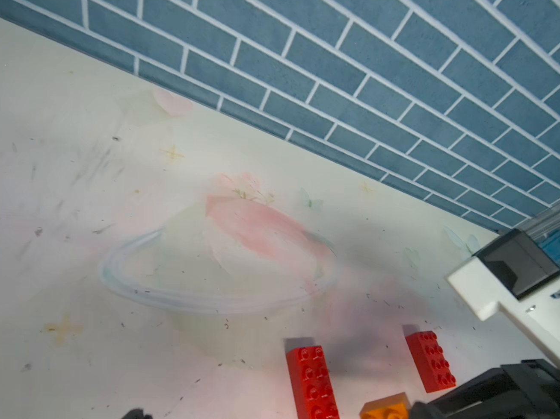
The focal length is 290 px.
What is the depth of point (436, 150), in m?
0.52
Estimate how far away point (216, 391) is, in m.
0.24
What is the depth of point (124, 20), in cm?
36.6
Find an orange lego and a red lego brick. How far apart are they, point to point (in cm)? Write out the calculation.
Orange lego: pixel (384, 414), depth ≈ 17.3 cm
Red lego brick: pixel (316, 405), depth ≈ 25.2 cm
Gap in the image plane ≈ 4.7 cm
Depth gap = 25.2 − 17.3 = 7.9 cm
Total distance = √(gap in the image plane² + depth gap²) = √(4.7² + 7.9²) = 9.2 cm
